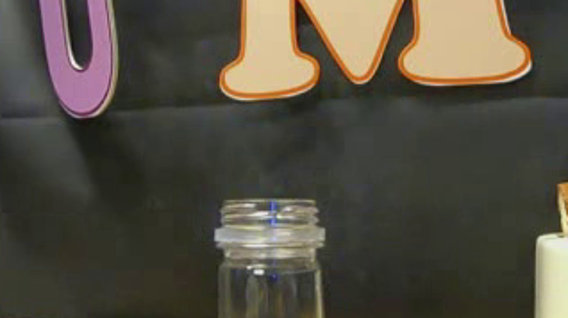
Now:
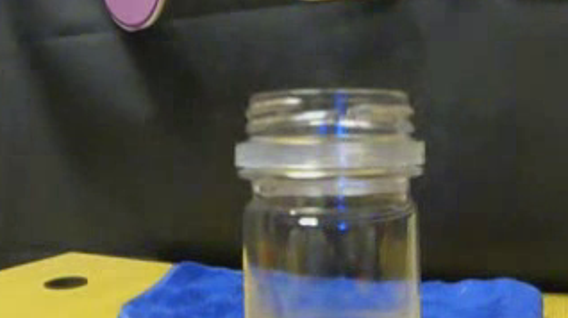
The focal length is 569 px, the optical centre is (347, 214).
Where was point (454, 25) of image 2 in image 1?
[365, 124]
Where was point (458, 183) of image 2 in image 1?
[367, 262]
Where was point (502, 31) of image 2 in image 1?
[406, 129]
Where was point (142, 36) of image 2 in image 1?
[88, 124]
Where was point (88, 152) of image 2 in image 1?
[34, 227]
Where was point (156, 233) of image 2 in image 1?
[94, 307]
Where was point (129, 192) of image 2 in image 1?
[72, 265]
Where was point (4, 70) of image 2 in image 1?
out of view
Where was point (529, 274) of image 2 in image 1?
out of view
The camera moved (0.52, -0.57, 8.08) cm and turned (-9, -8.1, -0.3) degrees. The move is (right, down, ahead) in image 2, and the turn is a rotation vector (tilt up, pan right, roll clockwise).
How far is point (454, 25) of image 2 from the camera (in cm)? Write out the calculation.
In image 1: (365, 124)
Lens distortion: too large to triangulate
Estimated depth ≈ 48.7 cm
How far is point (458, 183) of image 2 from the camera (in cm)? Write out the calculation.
In image 1: (367, 262)
Lens distortion: too large to triangulate
Estimated depth ≈ 52.5 cm
